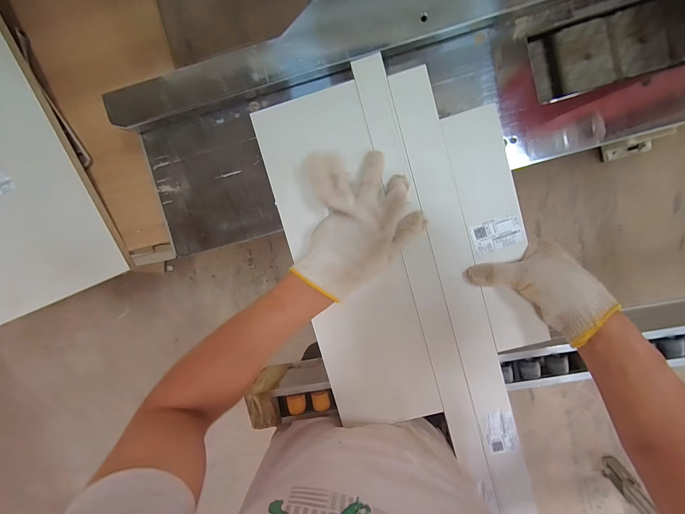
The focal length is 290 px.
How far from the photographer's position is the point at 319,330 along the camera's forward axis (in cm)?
40.2

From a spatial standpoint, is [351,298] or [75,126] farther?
[75,126]

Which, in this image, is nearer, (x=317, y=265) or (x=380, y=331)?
(x=317, y=265)

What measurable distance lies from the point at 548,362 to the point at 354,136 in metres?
0.417

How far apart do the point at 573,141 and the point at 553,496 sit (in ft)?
6.182

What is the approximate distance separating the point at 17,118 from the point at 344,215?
2.491 feet

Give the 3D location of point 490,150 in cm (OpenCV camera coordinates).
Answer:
(18.4, -13.2, 36.3)

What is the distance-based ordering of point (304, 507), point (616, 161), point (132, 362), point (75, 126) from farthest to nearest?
1. point (132, 362)
2. point (616, 161)
3. point (75, 126)
4. point (304, 507)

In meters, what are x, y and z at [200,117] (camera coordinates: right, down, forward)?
(-0.192, -0.189, 0.398)

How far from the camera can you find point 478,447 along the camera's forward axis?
405mm

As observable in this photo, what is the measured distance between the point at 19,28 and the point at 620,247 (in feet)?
7.273

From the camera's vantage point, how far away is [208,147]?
401mm

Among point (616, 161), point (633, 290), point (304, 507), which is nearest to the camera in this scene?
point (304, 507)

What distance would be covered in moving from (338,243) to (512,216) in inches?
8.88

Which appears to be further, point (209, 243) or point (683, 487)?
point (209, 243)

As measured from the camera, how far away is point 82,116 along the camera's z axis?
480 mm

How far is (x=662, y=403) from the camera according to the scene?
274 mm

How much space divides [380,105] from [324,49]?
95mm

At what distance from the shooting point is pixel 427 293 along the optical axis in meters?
0.387

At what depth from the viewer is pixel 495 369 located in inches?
15.50

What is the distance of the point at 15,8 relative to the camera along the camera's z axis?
0.465 m

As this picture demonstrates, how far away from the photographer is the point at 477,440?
1.327 feet

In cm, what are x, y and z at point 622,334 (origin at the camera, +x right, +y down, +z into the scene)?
(28.7, 7.9, 30.1)
